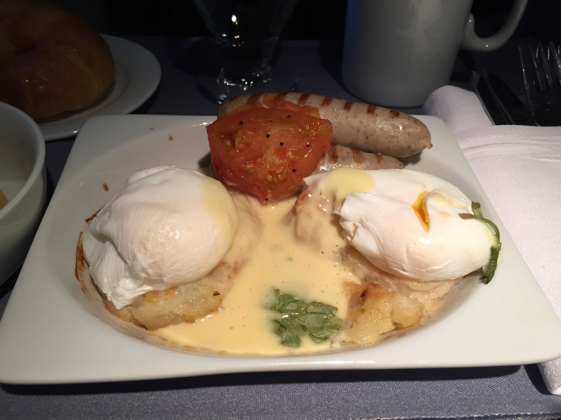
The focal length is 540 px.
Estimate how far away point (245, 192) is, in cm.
23.8
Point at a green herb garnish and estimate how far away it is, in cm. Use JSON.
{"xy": [493, 249], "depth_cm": 20.2}
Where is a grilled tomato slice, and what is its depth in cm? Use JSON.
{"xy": [268, 148], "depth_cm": 22.6}
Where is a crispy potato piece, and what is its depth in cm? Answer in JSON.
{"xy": [379, 312], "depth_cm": 19.4}
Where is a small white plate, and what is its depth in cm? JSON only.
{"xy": [117, 94], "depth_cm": 31.4}
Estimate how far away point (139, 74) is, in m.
0.327
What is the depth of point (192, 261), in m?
0.195
